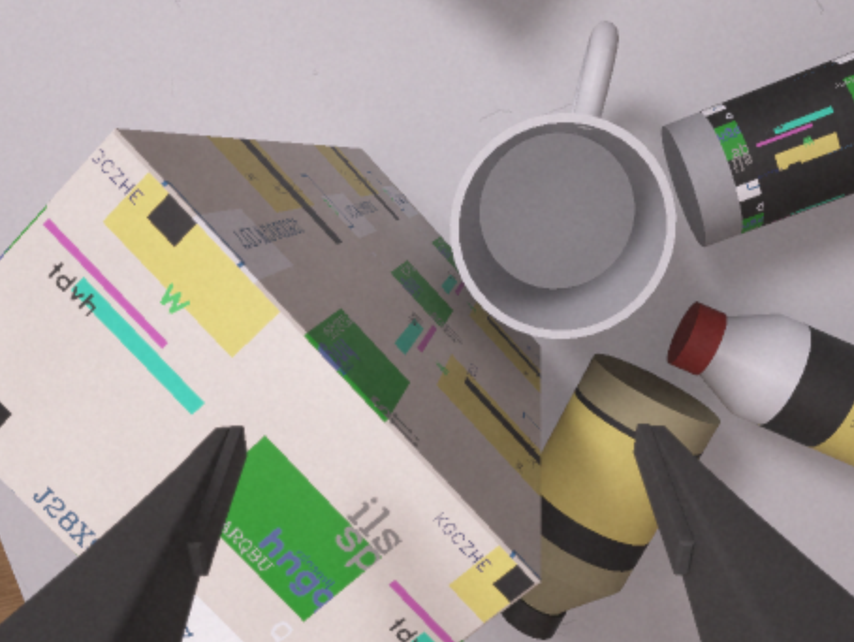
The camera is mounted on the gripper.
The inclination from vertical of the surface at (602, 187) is 90°.
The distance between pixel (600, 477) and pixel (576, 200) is 12.6 centimetres.
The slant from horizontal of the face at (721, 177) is 1°.
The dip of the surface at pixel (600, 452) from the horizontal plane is 26°.
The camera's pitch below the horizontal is 77°.
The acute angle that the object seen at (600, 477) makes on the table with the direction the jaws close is 65°.
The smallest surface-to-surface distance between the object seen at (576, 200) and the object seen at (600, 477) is 2.6 centimetres.
